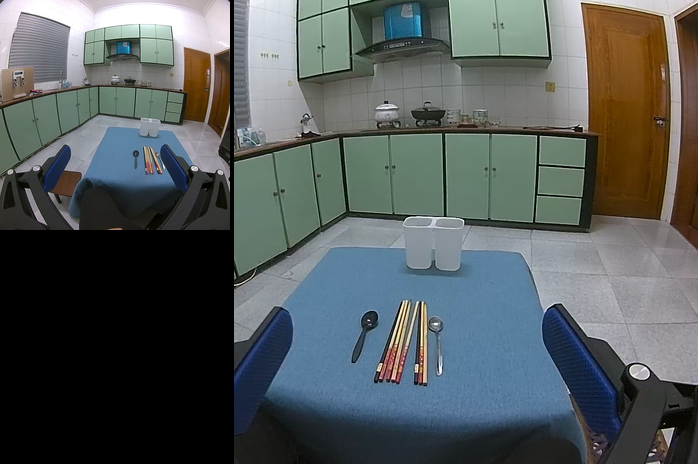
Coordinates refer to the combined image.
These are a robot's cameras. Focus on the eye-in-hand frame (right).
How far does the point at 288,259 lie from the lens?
1893 millimetres

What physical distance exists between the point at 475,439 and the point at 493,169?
2.165 metres

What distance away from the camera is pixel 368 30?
98.94 inches

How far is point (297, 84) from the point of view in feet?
8.160

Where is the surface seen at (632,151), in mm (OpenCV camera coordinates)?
(1642, -735, 2625)

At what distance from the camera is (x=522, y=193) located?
95.22 inches

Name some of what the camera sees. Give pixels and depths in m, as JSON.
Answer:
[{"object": "blue-clothed desk", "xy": [467, 405], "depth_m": 0.417}]

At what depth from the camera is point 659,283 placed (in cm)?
166.9

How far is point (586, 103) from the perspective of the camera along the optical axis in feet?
8.365

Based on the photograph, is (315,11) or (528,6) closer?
(528,6)

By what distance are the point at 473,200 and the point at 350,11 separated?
2.071 metres

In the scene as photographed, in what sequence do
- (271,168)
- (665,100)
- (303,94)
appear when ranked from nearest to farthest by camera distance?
1. (271,168)
2. (665,100)
3. (303,94)

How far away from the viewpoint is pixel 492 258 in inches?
34.96

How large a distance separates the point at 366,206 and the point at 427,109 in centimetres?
103.4

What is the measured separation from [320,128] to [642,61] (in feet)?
11.187

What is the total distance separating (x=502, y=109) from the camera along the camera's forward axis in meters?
2.703

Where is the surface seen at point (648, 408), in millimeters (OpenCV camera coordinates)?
(50, 46, 62)

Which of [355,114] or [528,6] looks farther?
[355,114]
